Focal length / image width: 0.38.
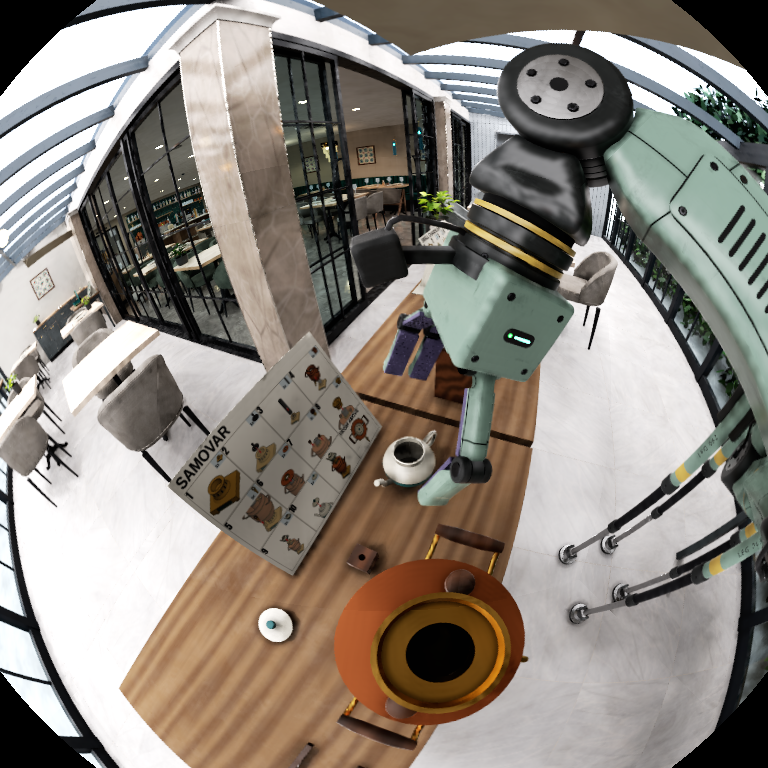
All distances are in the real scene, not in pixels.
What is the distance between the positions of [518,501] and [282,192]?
1.686 meters

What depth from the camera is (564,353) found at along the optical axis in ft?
6.585

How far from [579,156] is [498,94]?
0.161 feet

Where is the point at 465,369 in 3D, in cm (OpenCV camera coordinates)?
(4.5, -0.8, 15.7)

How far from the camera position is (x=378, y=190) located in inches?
213.87

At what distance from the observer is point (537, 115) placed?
7.4 centimetres

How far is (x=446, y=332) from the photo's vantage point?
152 millimetres

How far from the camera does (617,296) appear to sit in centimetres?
273.2

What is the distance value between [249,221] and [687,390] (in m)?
3.467

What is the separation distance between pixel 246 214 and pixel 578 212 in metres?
1.485

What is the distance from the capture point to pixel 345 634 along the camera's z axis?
20.6 centimetres

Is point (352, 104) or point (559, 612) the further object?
point (352, 104)

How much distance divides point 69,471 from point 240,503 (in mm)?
2924

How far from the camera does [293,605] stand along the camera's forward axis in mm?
427

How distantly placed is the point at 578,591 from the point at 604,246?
653.5 centimetres

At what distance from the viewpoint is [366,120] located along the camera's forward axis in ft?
14.343

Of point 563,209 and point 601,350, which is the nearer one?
point 563,209

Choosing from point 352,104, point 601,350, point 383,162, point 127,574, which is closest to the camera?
point 127,574

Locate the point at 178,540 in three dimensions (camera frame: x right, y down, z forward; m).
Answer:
(-1.145, 0.872, 1.158)

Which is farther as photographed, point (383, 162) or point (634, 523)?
point (383, 162)

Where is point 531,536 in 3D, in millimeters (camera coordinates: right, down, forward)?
(689, 713, 1099)

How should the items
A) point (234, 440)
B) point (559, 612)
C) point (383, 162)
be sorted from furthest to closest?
point (383, 162) > point (559, 612) > point (234, 440)

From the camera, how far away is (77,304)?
9.689 feet
